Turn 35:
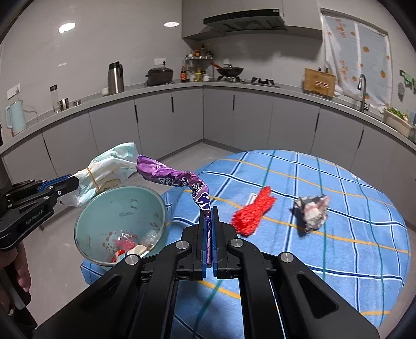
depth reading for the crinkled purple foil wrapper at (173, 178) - 18 cm.
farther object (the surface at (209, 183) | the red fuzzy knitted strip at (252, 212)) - The surface at (209, 183).
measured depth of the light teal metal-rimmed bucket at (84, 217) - 29 cm.
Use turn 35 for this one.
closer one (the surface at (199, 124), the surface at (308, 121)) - The surface at (308, 121).
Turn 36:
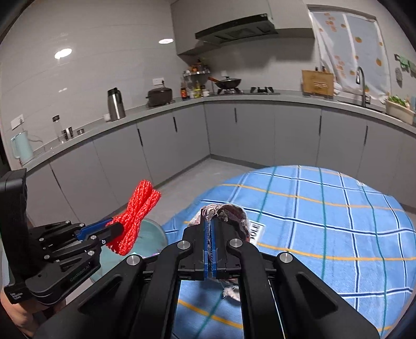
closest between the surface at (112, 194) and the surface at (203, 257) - The surface at (203, 257).
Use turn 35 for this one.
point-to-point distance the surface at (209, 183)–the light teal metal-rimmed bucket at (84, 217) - 31 cm.
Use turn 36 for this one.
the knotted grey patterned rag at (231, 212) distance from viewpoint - 14 cm.
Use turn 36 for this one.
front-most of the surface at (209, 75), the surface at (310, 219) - The surface at (310, 219).
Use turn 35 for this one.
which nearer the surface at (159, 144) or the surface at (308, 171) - The surface at (308, 171).
